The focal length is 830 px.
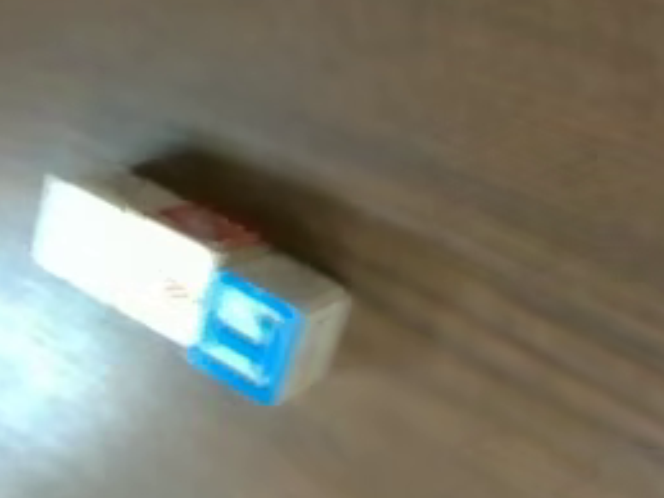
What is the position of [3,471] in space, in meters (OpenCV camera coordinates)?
(-0.135, 0.091, 0.330)

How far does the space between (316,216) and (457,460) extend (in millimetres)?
81

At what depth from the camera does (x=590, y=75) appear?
21.0 cm

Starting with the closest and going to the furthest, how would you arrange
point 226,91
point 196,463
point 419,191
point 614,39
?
1. point 614,39
2. point 419,191
3. point 226,91
4. point 196,463

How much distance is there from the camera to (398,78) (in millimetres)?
231

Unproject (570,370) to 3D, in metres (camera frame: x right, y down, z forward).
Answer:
(0.062, 0.032, 0.224)

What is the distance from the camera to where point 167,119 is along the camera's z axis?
0.872ft

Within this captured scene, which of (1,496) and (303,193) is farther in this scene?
(1,496)

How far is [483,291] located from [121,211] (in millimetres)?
106

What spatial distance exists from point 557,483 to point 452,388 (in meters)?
0.037

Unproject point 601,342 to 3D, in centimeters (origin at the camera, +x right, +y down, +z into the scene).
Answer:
(6.8, 2.4, 21.9)

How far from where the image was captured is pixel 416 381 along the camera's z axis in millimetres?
244

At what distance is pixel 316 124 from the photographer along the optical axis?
0.243 metres

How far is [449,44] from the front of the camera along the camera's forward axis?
223 mm

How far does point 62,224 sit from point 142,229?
33mm

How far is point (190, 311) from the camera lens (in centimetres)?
23.4

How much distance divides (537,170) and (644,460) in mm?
79

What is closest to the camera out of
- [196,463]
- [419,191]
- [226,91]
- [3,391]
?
[419,191]

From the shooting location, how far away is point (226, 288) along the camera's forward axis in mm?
228

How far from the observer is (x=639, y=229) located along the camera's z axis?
211 mm

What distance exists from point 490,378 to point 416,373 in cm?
2.2

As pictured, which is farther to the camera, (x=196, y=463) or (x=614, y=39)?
(x=196, y=463)

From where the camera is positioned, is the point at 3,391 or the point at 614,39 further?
the point at 3,391
